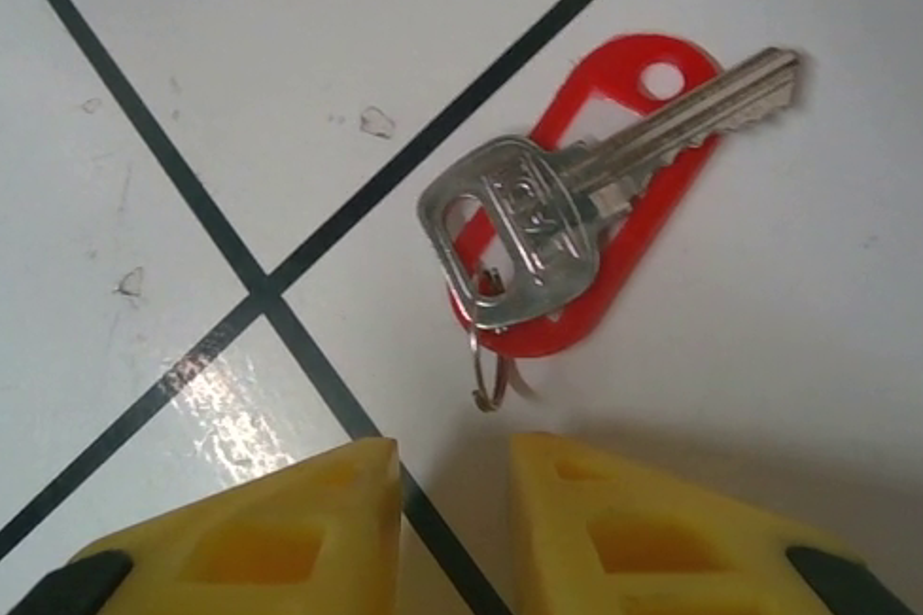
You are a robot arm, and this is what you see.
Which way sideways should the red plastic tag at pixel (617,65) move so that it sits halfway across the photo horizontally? left
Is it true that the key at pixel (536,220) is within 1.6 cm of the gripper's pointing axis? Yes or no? no
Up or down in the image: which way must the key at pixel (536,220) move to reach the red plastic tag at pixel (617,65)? up
